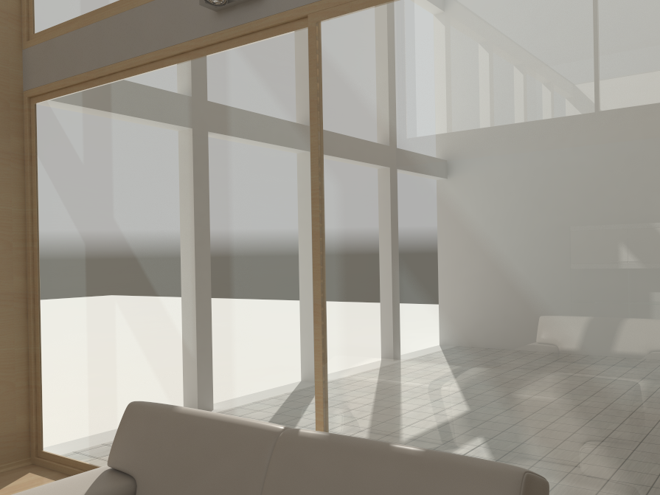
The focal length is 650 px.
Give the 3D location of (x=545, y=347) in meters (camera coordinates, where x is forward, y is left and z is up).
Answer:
(2.54, -0.84, -0.39)

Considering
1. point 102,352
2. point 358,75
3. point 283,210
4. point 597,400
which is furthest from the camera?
point 102,352

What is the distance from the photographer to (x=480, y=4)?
2711 mm

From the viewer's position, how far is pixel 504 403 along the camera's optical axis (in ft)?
8.66

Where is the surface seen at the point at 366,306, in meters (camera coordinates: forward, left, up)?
(3.04, -0.17, -0.27)

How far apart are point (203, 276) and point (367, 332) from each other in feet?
3.77

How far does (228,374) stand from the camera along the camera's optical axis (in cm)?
360

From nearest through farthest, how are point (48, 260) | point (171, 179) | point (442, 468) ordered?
point (442, 468) < point (171, 179) < point (48, 260)

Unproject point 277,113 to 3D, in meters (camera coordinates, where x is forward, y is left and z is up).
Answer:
(3.40, 0.27, 0.69)

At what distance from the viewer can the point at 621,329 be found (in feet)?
7.80

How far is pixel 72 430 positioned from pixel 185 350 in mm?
1317

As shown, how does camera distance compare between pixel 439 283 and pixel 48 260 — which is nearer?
pixel 439 283

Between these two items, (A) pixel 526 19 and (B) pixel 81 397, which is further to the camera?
(B) pixel 81 397

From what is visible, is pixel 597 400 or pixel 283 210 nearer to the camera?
pixel 597 400

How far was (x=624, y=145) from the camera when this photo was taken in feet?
7.79

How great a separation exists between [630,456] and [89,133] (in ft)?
12.1

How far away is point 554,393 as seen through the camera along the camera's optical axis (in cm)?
252

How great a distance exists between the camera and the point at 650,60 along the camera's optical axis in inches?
91.6

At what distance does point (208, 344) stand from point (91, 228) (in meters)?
1.30

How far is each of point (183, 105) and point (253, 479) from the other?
233 centimetres

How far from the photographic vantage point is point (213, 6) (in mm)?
3544

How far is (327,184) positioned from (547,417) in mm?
1445

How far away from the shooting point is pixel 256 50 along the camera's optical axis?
11.4ft
